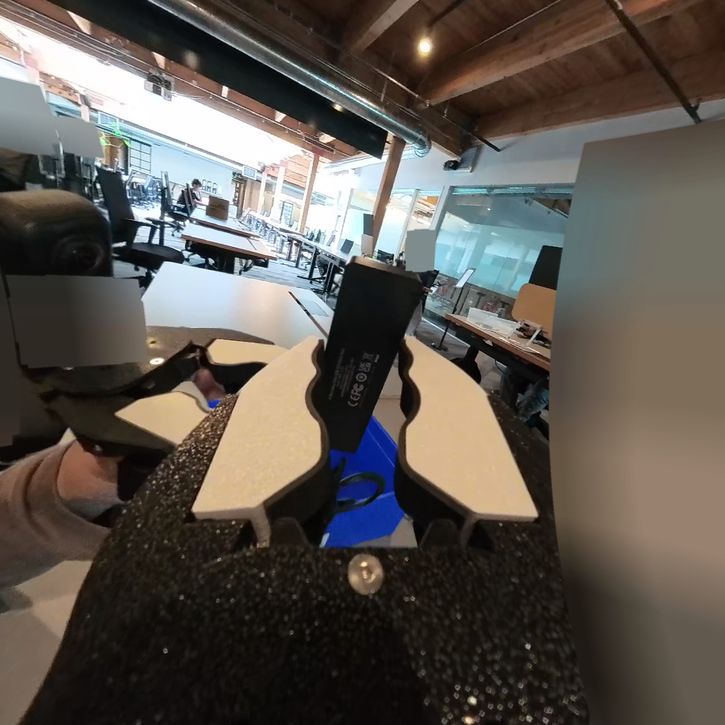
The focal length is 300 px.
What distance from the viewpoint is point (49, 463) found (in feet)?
0.612

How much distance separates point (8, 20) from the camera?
4.161 meters

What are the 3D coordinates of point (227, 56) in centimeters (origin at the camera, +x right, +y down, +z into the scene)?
(-168.7, -383.0, 380.2)

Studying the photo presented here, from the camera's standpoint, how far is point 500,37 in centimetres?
323.5

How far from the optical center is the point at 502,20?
3071 mm

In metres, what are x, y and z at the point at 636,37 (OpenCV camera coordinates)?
(1.937, -2.304, 2.154)

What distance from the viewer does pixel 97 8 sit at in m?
3.249

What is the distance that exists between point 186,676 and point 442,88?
18.075 ft

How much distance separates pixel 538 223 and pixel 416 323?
8.039 feet

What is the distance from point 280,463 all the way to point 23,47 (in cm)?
788.6

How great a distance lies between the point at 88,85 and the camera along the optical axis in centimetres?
477.2

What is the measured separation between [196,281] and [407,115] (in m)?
4.854

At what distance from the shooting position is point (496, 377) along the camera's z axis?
12.462 ft

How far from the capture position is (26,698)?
0.222 metres

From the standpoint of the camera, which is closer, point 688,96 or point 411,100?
point 688,96

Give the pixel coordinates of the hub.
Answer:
[364, 333]

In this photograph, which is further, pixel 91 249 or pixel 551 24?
pixel 551 24

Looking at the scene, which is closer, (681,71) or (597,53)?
(681,71)
